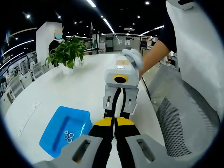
Ranking the potted plant at pixel (66, 52) and the point at (112, 73) by distance from the camera, which comes out farther? Return JSON.
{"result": "potted plant at pixel (66, 52)"}
Between the point at (102, 118) and the point at (131, 70), which is at greater depth? Return JSON.
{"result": "point at (102, 118)"}
What's the range from the camera to the point at (123, 33)? Answer in metres. Return JSON.
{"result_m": 4.732}
Please tell me the depth of the point at (115, 55) as seen from the camera. Answer in metres. Return JSON.
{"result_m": 1.327}
is the point at (72, 87) closer than 0.2 m to the camera
Return JSON.
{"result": false}
Estimate the distance between the camera and the point at (159, 139). Answer in metres. Return JSON.
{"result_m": 0.139}
